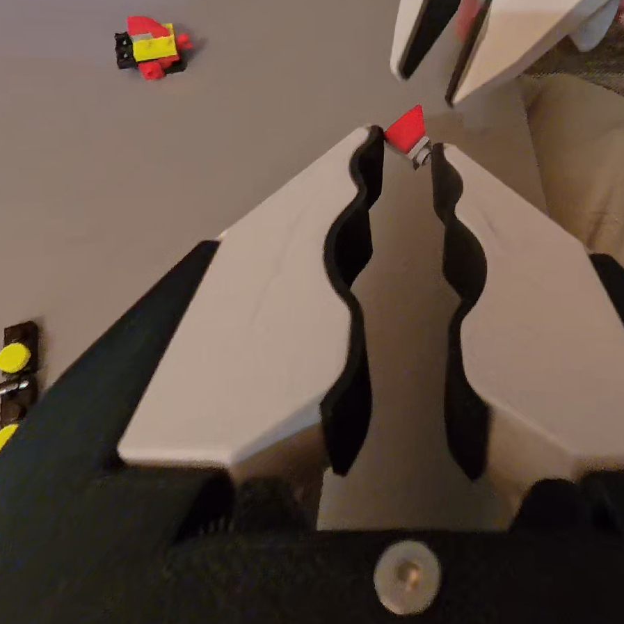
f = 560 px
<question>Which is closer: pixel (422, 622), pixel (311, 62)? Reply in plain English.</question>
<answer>Pixel (422, 622), by the look of it.</answer>
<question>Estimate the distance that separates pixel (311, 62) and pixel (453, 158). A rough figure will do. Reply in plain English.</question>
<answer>About 6 inches.</answer>
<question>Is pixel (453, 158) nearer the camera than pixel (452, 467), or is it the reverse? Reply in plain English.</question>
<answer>Pixel (453, 158) is in front.</answer>
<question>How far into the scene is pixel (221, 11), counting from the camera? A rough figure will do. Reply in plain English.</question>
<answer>Roughly 10 inches.</answer>
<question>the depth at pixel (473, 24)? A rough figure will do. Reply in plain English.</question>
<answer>It's roughly 5 inches from the lens.</answer>
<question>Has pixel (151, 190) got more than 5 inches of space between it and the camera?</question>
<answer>yes</answer>
